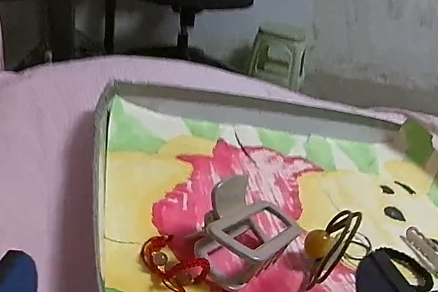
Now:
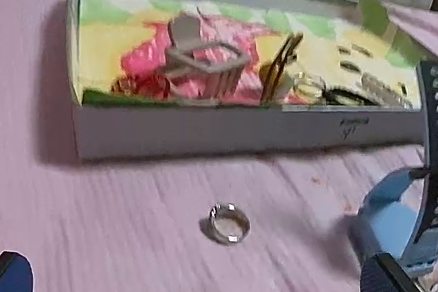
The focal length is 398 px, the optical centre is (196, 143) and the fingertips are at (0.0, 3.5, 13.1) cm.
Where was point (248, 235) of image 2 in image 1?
out of view
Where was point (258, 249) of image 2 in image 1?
out of view
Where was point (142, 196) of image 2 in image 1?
out of view
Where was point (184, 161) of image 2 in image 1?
out of view
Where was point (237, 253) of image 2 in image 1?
out of view
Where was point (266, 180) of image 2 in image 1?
out of view
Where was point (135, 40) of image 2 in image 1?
[168, 181]
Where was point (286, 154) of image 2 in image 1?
out of view
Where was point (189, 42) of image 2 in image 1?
[232, 211]
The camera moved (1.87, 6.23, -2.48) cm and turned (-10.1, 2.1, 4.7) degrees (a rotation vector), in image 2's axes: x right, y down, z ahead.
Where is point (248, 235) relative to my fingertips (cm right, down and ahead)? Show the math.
Same point in image 1: out of view, so can't triangulate
Depth by eye ≈ 18.2 cm
Right of the camera = (x - centre x) * depth / focal length = (248 - 196) * 18.2 / 398 = 2.4 cm
Down from the camera = (y - centre y) * depth / focal length = (235 - 143) * 18.2 / 398 = 4.2 cm
Offset = (right, down, depth) - fingertips = (2.4, 4.2, 18.2) - (0.0, 3.5, 13.1) = (2.4, 0.7, 5.1) cm
Between the fingers? no
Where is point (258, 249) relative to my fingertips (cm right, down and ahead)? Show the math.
Same point in image 1: out of view, so can't triangulate
Depth by eye ≈ 17.5 cm
Right of the camera ≈ 2.8 cm
Down from the camera ≈ 4.8 cm
Offset = (right, down, depth) - fingertips = (2.8, 4.8, 17.5) - (0.0, 3.5, 13.1) = (2.8, 1.3, 4.4) cm
Between the fingers? no
